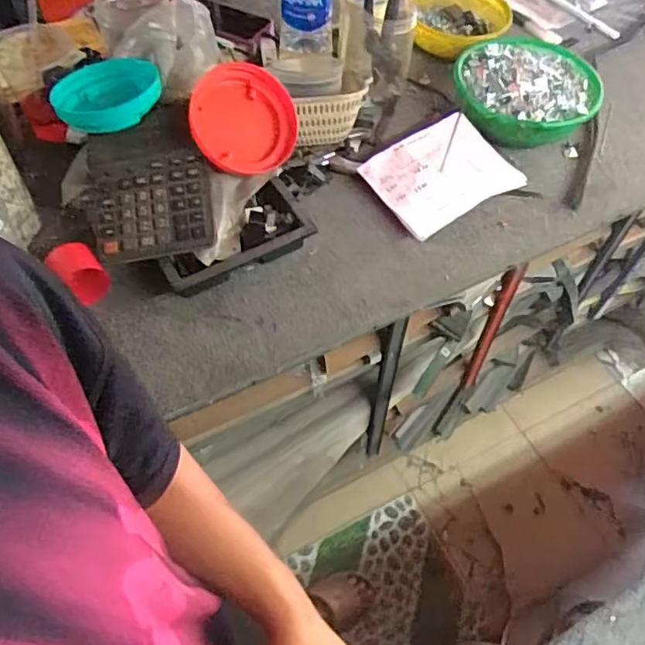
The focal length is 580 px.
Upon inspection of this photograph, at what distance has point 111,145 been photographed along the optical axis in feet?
2.555

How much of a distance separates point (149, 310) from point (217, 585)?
37.8 centimetres

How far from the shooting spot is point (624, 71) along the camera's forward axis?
1.093m

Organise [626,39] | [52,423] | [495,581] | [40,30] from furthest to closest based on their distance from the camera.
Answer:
[495,581], [626,39], [40,30], [52,423]

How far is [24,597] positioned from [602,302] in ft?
4.554

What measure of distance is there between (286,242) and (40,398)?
51.7 centimetres

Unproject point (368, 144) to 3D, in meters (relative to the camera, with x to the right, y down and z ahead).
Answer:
(0.073, -0.284, 0.919)

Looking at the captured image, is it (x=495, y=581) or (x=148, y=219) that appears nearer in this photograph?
(x=148, y=219)

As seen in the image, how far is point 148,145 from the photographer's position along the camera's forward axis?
2.508 ft

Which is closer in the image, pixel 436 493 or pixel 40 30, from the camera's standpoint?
pixel 40 30

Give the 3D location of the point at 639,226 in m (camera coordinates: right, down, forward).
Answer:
(0.623, -0.188, 1.134)

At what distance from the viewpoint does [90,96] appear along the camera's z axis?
0.790m

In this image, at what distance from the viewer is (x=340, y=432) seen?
46.77 inches

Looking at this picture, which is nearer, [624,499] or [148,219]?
[148,219]

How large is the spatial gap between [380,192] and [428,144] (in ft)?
0.363

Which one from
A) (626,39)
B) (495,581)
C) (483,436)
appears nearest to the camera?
(626,39)

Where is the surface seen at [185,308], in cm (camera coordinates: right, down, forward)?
(-17.6, -1.7, 74.2)

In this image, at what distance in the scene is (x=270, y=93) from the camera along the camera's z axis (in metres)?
0.769

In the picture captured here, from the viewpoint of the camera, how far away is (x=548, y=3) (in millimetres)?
1182

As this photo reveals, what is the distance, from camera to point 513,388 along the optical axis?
64.44 inches

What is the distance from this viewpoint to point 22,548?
9.97 inches

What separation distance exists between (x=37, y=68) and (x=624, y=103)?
1004 millimetres

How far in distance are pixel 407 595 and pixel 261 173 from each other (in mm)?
1173
